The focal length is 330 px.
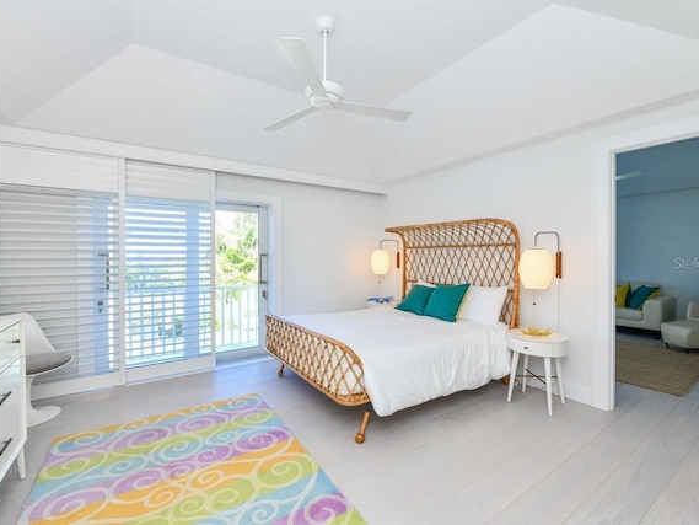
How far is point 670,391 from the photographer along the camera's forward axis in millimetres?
3320

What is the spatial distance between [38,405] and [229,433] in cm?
197

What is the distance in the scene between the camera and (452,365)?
9.36 ft

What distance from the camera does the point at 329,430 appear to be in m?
2.60

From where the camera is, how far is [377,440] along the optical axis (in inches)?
97.2

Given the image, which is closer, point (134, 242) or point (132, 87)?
point (132, 87)

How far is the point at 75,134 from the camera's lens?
3.15 metres

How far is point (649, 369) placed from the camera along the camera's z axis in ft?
13.0

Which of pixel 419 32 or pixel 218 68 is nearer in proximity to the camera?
pixel 419 32

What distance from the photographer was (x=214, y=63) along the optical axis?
2.85m

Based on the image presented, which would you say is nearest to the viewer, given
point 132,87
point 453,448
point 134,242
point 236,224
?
point 453,448

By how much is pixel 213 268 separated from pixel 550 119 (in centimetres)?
382

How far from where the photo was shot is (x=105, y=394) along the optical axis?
3253 mm

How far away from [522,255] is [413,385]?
5.47ft

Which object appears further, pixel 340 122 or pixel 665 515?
pixel 340 122

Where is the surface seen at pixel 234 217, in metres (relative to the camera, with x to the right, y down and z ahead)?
(-1.57, -0.62, 4.52)

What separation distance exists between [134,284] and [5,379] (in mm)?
1812

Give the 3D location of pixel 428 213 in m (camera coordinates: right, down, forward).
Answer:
(1.10, -0.69, 4.71)

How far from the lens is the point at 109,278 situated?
3.39 metres

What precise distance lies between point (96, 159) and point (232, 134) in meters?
1.35

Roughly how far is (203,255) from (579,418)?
4.05 m

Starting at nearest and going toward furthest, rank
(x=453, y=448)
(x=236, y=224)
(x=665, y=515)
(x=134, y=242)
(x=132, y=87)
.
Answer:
(x=665, y=515), (x=453, y=448), (x=132, y=87), (x=134, y=242), (x=236, y=224)

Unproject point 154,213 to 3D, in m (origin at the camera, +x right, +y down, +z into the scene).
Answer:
(-2.16, -0.54, 3.65)
